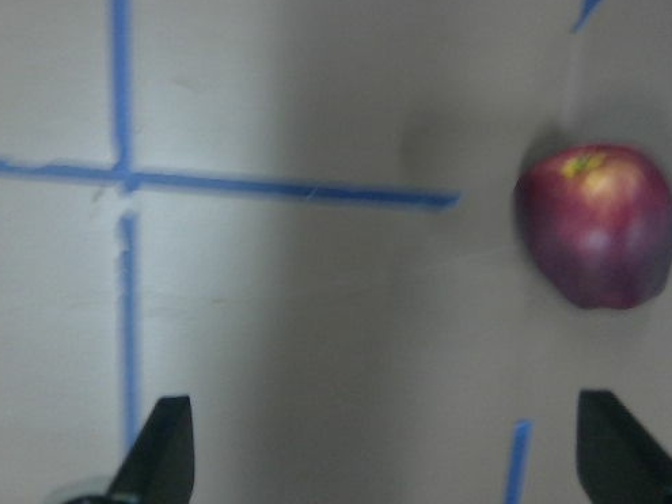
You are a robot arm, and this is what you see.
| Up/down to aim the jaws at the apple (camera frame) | up |
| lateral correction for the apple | right |
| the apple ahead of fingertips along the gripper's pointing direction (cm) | 13.5 |
